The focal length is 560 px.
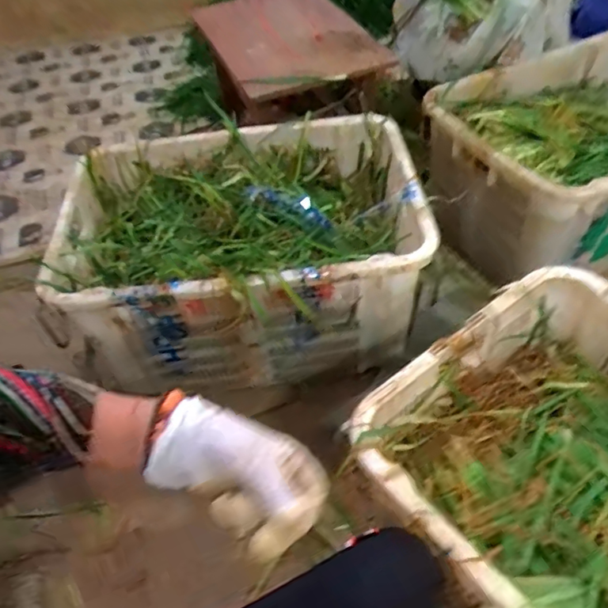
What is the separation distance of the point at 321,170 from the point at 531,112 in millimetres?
515

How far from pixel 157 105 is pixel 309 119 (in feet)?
4.426

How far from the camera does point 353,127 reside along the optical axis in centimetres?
134.9

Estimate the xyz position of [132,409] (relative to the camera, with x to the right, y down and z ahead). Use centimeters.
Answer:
(-13.0, 8.0, 42.3)

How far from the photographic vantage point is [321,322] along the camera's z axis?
106.4cm

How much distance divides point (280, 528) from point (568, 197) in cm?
96.8

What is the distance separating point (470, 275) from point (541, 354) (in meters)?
0.550

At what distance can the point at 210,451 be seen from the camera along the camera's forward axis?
39.1 centimetres

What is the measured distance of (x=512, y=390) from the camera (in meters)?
0.878

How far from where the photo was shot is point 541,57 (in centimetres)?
149.2

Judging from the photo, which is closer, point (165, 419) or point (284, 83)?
point (165, 419)

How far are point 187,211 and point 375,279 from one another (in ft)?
1.786

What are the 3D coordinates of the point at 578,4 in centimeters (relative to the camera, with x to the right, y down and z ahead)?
(103.8, -113.4, 210.9)

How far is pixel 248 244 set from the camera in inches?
45.09

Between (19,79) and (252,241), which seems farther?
(19,79)

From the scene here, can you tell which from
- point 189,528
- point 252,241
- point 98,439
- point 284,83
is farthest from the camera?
point 284,83

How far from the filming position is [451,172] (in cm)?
135.8

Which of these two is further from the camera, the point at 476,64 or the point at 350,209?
the point at 476,64

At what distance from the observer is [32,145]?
2.057 m

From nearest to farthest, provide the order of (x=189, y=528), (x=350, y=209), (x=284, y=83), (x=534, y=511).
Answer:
(x=534, y=511) → (x=189, y=528) → (x=350, y=209) → (x=284, y=83)

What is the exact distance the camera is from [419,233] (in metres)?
1.041

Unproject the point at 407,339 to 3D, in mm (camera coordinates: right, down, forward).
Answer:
(227, 77, 1223)

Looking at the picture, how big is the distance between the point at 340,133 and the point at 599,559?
103.9cm
